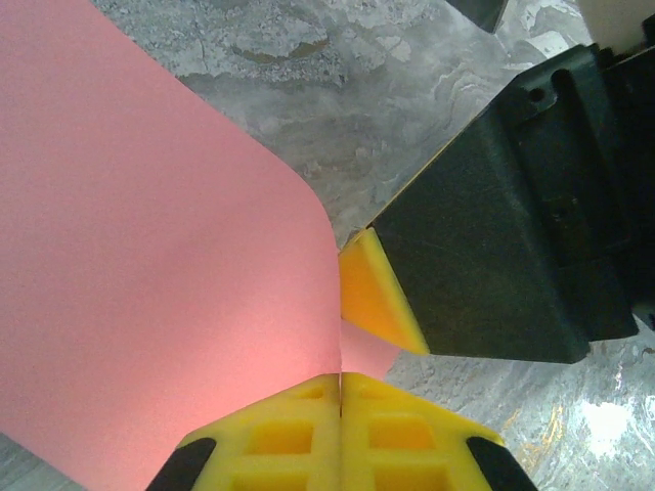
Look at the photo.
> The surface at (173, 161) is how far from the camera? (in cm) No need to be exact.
12
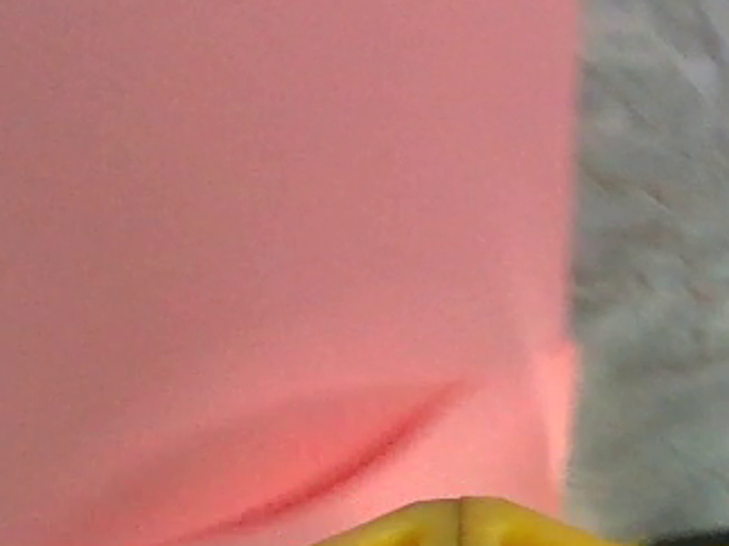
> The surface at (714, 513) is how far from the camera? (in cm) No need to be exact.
22
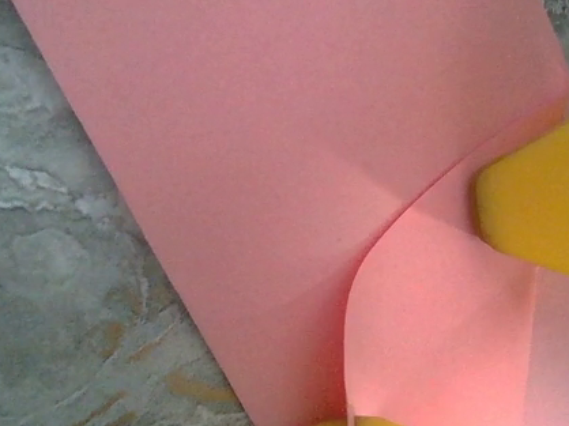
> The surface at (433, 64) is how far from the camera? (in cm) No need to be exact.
10
